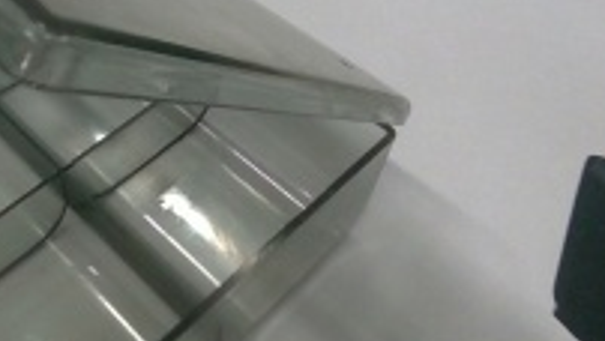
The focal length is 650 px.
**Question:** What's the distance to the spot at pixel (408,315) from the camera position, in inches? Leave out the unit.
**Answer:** 7.4

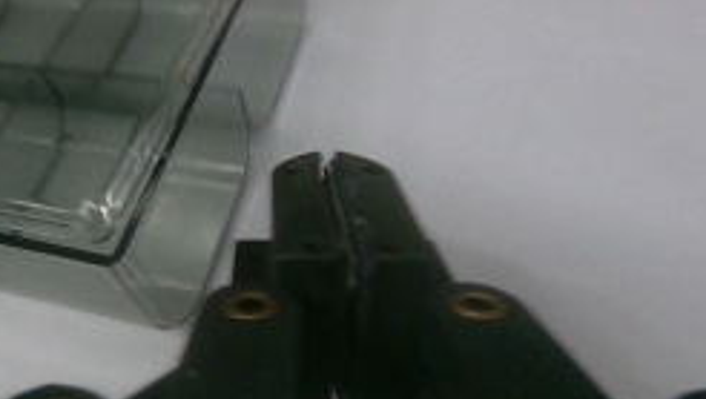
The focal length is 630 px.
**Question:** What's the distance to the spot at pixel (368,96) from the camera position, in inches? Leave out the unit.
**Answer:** 7.3

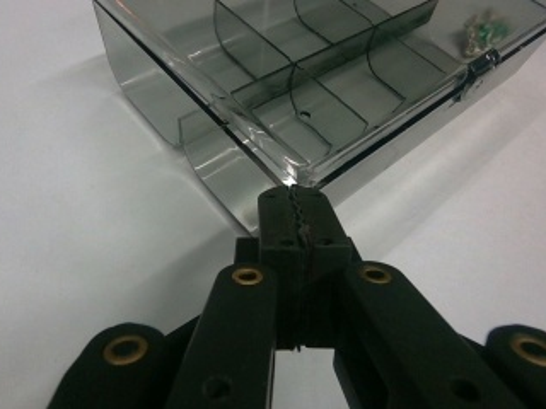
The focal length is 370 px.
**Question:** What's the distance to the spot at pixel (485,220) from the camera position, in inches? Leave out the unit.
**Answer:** 6.7

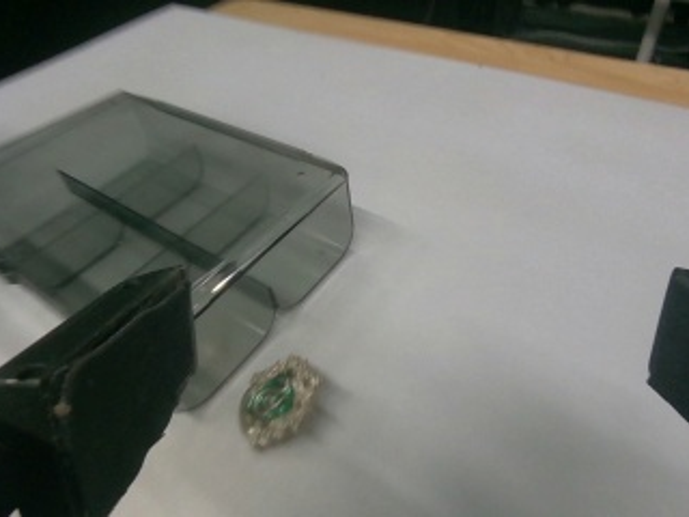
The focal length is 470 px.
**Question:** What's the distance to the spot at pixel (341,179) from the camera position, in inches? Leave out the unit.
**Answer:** 8.5

